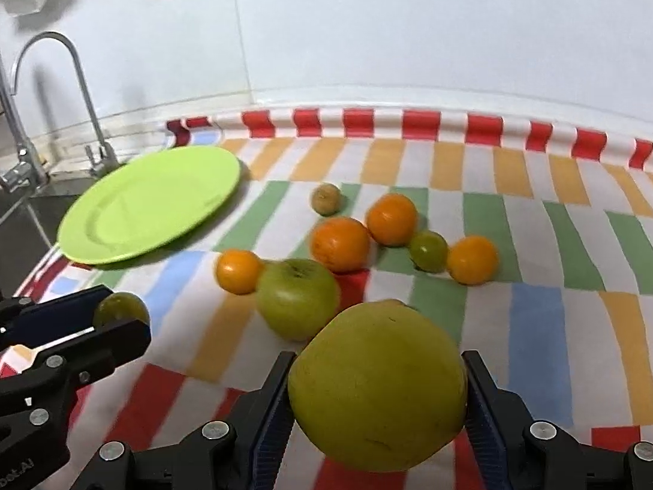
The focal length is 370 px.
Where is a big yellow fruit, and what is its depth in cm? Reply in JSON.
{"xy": [378, 387], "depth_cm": 8.3}
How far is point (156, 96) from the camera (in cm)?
45.0
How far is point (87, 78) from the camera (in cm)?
42.9
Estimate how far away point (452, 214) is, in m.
0.313
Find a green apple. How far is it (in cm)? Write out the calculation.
Location: (298, 295)
Opposite edges: (267, 323), (325, 267)
Size in the image = √((325 − 267)² + (323 − 267)²) = 81 px
Actual size ≈ 4.7 cm
Depth = focal length × actual size ÷ size in the image = 370 × 4.7 ÷ 81 = 21.5 cm
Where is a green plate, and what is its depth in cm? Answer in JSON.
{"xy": [134, 211], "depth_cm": 33.3}
